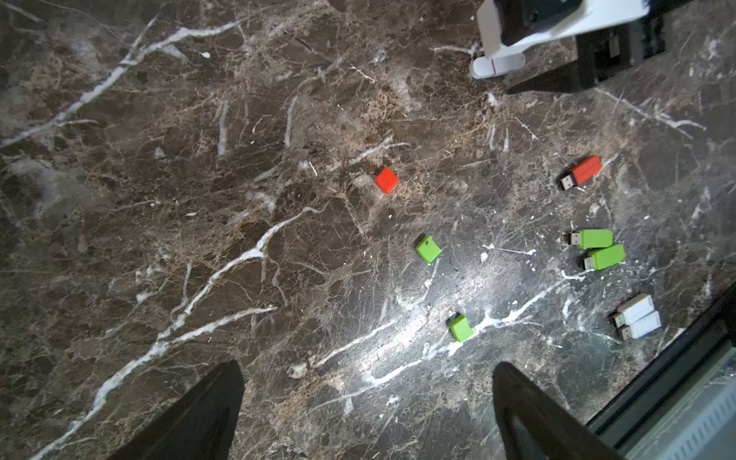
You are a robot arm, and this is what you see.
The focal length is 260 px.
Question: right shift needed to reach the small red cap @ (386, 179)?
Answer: Yes

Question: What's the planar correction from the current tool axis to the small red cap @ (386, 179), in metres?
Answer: Right 0.020 m, up 0.021 m

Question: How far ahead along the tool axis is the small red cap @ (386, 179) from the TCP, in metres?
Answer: 0.164 m

